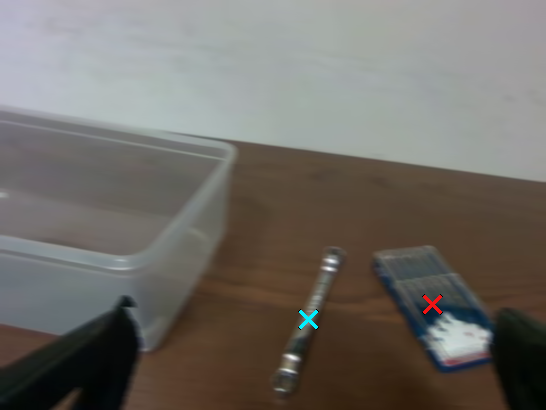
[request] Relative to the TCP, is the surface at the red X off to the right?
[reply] Yep
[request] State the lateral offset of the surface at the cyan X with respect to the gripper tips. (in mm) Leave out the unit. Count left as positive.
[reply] 3
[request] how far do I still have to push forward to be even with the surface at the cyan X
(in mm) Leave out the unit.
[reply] 172
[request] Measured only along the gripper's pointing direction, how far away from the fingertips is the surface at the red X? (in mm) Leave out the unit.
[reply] 195
